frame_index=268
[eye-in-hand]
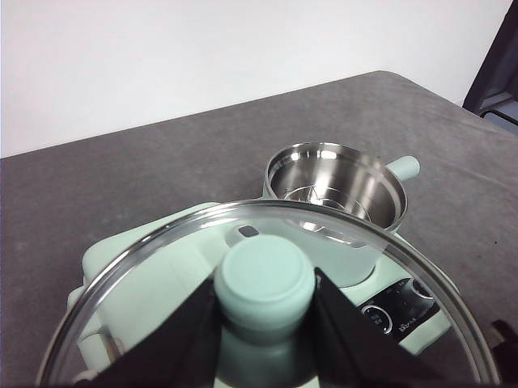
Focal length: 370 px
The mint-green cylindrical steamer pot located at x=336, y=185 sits 47.1 cm from the camera.
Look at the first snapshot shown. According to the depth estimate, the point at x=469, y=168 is 72.3 cm from the camera.
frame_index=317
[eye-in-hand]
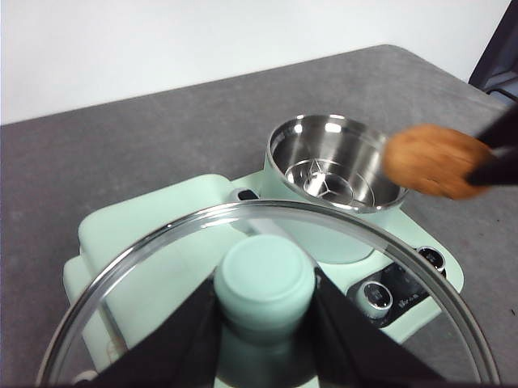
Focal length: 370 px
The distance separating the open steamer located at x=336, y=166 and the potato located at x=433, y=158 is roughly 22.9 cm.
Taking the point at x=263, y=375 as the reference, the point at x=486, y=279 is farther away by 37.8 cm.
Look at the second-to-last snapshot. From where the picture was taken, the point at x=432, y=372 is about 6.8 cm away.
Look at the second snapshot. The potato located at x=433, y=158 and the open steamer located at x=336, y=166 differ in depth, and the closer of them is the potato.
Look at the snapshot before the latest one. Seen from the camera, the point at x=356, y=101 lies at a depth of 87.6 cm.
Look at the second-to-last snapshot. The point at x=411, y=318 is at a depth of 38.3 cm.
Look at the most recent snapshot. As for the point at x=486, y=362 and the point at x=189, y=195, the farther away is the point at x=189, y=195.
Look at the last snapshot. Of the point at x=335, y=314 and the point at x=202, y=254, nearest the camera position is the point at x=335, y=314.
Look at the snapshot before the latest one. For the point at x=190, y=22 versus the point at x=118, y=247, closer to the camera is the point at x=118, y=247.
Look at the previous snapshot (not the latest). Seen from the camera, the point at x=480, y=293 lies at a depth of 49.6 cm.
